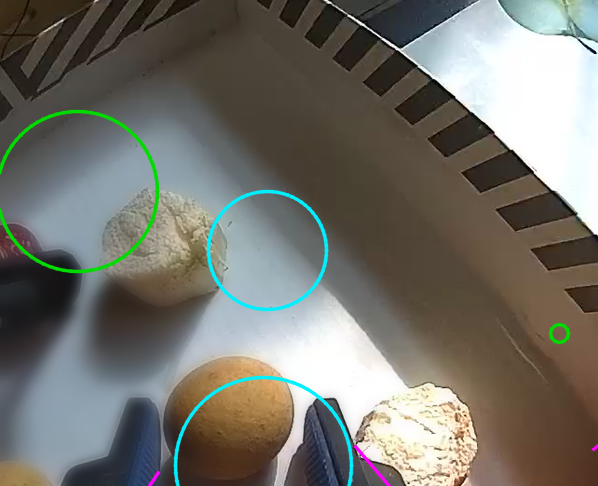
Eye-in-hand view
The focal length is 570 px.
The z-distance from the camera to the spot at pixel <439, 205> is 0.142 m.
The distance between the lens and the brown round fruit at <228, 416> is 0.108 m.
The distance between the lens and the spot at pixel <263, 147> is 0.168 m.
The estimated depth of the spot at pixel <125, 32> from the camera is 0.173 m.
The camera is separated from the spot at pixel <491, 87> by 0.172 m.
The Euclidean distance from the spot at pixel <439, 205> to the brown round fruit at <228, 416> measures 0.074 m.
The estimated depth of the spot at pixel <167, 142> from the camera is 0.174 m.
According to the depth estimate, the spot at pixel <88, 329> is 0.147 m from the camera.
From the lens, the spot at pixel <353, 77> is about 0.150 m away.
